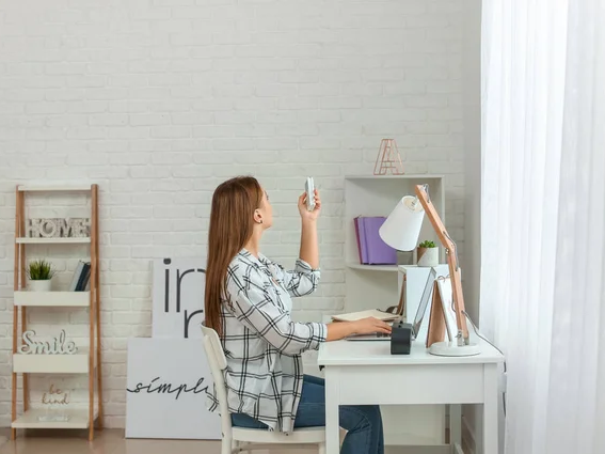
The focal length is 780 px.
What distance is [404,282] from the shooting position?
2886 mm

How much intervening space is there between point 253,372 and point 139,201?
76.6 inches

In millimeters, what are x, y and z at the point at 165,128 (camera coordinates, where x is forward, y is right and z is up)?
(4361, -763, 549)

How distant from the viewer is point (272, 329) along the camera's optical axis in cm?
264

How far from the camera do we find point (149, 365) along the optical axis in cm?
430

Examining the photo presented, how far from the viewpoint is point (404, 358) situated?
2.51m

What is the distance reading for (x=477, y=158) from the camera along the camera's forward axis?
378cm

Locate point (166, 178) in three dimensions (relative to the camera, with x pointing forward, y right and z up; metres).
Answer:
(4.38, -0.76, 0.27)

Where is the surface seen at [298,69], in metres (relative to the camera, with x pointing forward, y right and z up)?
(4.29, -0.02, 0.86)

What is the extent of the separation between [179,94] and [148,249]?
0.88 metres

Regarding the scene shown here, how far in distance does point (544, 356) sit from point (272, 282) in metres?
1.00

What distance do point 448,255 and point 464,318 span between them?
0.71ft

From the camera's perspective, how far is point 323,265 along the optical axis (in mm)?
4316

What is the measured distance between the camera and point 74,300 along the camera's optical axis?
4.27 m

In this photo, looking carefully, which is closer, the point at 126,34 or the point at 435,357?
the point at 435,357

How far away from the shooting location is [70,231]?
14.3 ft

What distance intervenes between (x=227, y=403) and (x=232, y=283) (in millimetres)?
428

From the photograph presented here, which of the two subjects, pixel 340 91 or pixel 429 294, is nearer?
pixel 429 294

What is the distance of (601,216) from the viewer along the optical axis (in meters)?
1.84

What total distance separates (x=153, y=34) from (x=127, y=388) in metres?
1.96
